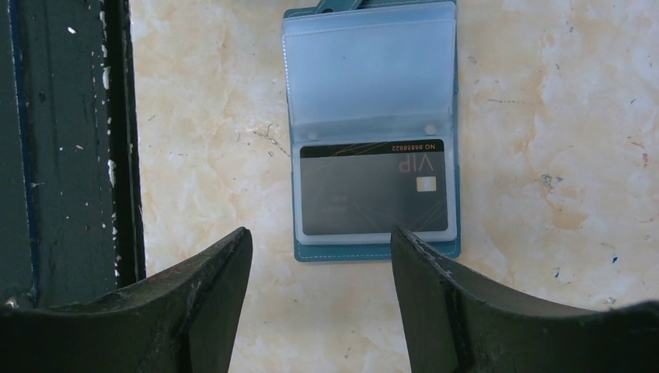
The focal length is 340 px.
Is the card holder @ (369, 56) located on the left relative to the gripper in this image? (Y/N)
Answer:
N.
quick check: the black VIP credit card left or right of the tool tip
Answer:
Right.
How much does the wrist need to advance for the fingertips to be even with the black VIP credit card (m)? No need to be exact.
Answer:
0.05 m.
Along the gripper's forward direction, how far do the fingertips have left to the card holder (m)? No need to be exact.
Answer:
0.10 m.
